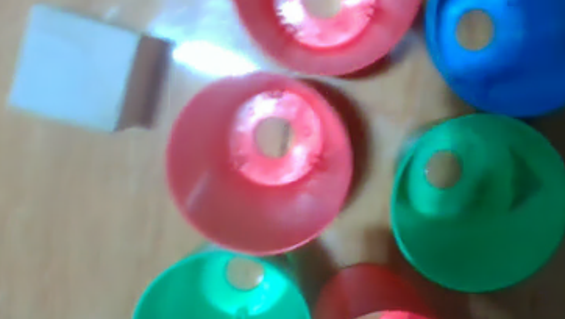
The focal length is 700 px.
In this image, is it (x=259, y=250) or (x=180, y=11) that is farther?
(x=180, y=11)

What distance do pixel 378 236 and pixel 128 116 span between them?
147 millimetres

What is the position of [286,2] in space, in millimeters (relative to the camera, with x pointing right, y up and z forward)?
(2, 81, 371)

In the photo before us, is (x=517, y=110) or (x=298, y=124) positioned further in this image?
(x=298, y=124)

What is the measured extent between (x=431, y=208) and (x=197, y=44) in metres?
0.15

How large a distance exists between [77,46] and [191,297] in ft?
0.45

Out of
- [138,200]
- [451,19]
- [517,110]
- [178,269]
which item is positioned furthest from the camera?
[138,200]

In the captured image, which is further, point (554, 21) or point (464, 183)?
point (464, 183)

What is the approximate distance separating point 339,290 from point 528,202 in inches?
4.06

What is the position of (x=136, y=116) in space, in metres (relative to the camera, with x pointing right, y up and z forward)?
(-0.074, 0.022, 0.374)

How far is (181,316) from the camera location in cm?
35.2

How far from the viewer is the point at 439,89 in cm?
37.6

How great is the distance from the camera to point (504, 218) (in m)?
0.34

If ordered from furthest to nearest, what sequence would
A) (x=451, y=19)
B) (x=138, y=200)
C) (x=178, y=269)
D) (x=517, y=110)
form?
(x=138, y=200) → (x=451, y=19) → (x=178, y=269) → (x=517, y=110)

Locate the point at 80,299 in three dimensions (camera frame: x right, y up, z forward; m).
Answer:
(-0.111, -0.078, 0.400)

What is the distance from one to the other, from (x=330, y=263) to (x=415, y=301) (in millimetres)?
66

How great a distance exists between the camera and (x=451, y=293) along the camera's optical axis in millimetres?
391

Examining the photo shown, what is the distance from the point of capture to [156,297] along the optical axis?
31.7 centimetres

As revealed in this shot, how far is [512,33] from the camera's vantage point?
1.197ft

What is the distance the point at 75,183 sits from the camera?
392 millimetres

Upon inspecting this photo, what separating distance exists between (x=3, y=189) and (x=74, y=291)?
66mm

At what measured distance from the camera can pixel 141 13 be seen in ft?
1.24

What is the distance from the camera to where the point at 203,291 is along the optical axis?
0.39m
